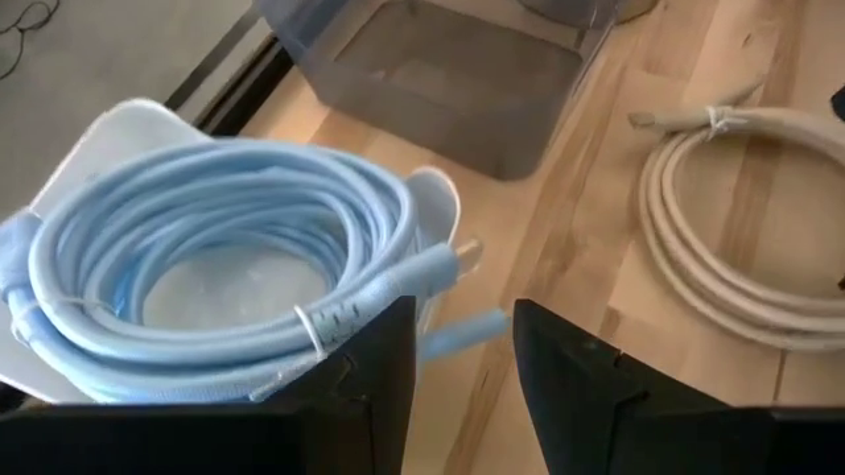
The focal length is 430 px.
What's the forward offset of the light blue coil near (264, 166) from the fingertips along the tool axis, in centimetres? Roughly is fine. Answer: 11
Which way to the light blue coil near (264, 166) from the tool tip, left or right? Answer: left
